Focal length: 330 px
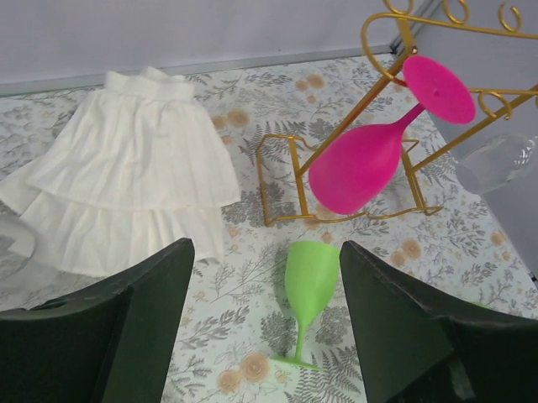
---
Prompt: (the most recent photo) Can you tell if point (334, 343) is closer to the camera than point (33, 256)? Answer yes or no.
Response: no

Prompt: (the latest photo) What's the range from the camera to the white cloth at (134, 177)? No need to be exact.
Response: 47 centimetres

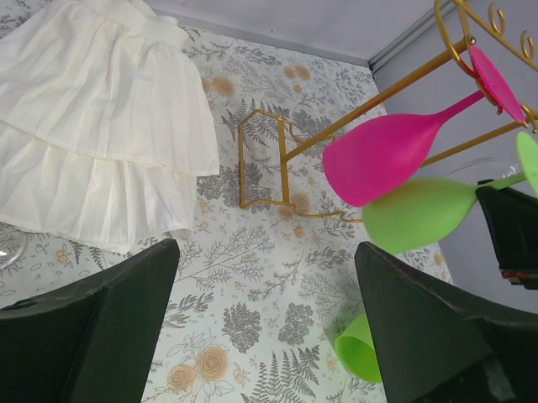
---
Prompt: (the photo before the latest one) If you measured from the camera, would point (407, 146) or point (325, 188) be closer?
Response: point (325, 188)

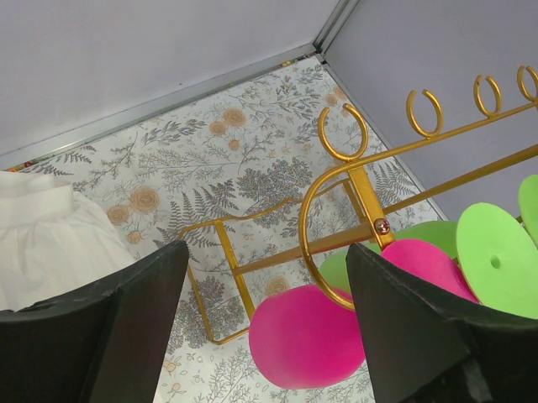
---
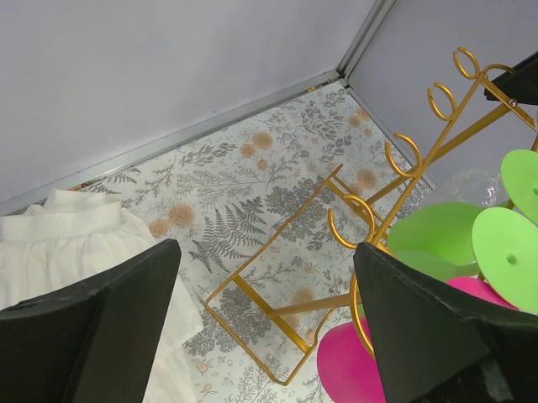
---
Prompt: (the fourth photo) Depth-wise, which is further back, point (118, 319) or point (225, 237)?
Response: point (225, 237)

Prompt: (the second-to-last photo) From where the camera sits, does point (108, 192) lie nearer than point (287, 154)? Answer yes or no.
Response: yes

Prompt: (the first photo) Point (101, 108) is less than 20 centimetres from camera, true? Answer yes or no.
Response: no

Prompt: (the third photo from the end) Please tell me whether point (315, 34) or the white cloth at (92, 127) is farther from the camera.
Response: point (315, 34)

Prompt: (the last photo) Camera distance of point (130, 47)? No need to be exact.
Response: 39 centimetres

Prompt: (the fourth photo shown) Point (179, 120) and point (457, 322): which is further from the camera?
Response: point (179, 120)

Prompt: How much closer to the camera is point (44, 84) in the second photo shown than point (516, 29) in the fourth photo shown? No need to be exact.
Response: 15 centimetres

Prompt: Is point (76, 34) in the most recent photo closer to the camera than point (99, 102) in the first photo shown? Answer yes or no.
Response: yes

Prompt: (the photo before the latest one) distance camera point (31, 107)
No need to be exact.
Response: 40 centimetres

